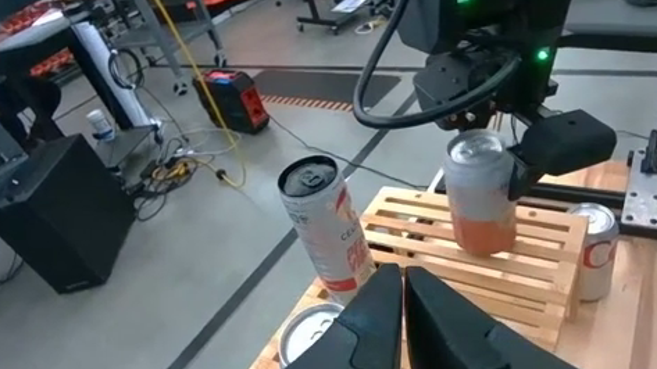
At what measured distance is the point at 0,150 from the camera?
2.459 meters

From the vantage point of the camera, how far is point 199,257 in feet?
7.511

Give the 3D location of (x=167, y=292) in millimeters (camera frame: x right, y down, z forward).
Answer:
(-756, 509, 2151)

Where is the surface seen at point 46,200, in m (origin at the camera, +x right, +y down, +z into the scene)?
(-1.255, 0.074, 2.087)

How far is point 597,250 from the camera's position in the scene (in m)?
0.499

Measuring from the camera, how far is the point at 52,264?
86.59 inches

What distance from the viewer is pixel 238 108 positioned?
10.243 ft

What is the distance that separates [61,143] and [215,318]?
4.200 feet

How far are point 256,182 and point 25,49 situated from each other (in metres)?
1.541

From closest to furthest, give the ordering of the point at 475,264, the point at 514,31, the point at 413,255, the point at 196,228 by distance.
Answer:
the point at 514,31, the point at 475,264, the point at 413,255, the point at 196,228

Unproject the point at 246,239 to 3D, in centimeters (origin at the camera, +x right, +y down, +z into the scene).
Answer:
(-41.1, 28.0, 230.2)

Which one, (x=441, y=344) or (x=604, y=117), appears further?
(x=604, y=117)

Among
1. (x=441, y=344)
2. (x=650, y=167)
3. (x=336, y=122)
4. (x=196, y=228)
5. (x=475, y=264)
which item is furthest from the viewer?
(x=336, y=122)

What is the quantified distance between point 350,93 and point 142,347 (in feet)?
7.036

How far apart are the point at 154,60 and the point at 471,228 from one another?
513.0 centimetres

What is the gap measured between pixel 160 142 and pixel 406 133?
1.918 metres

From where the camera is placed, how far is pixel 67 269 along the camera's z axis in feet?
7.321

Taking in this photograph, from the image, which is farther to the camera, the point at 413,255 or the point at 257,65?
the point at 257,65

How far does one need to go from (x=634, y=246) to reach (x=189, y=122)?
347.7 cm

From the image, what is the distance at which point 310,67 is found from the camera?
12.729ft

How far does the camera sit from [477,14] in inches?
11.19

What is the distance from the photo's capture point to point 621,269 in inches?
22.69

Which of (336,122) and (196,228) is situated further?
(336,122)
